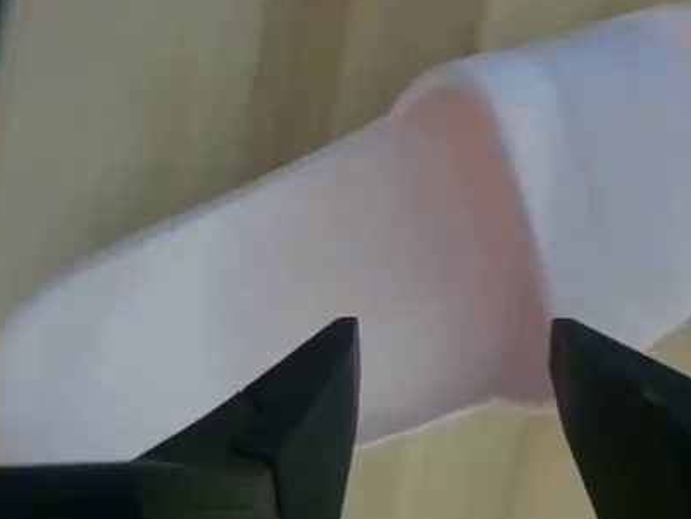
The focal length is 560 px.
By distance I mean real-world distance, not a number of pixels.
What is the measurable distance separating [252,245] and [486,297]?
0.075 metres

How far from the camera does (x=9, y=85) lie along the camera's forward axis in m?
0.170

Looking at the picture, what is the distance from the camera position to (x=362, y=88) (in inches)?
7.25

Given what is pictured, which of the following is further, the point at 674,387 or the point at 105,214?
the point at 105,214

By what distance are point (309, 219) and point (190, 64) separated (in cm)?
6.0

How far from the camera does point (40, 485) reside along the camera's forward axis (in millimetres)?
36

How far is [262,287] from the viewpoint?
0.572 ft

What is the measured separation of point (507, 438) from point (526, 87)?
0.122 meters

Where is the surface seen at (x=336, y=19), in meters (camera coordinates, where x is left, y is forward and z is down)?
(0.002, 0.182, -0.078)

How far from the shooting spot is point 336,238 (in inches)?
6.91

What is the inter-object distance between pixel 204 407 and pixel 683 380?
137 mm

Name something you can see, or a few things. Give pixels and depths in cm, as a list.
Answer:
- strap [645,143]: 16.7 cm

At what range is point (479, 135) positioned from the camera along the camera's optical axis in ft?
0.533

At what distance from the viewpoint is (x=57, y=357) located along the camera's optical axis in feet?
0.558

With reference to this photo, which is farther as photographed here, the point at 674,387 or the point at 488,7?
the point at 488,7

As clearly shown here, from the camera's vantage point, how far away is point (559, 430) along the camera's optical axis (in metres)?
0.200

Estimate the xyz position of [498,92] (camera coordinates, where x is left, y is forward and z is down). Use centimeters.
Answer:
(-4.3, 15.1, -4.6)
